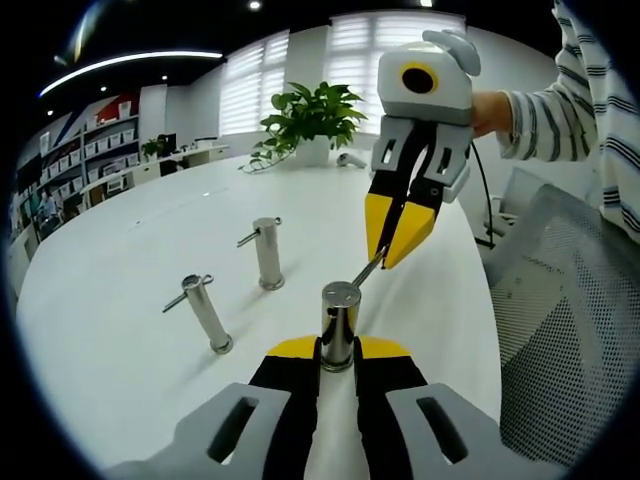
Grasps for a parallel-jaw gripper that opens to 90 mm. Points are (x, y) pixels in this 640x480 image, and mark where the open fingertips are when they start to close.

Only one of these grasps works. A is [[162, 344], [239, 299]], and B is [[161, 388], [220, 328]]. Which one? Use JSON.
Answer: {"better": "A", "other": "finger_hits_object"}

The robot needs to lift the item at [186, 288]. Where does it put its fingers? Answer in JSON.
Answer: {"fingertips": [[166, 362], [232, 284]]}

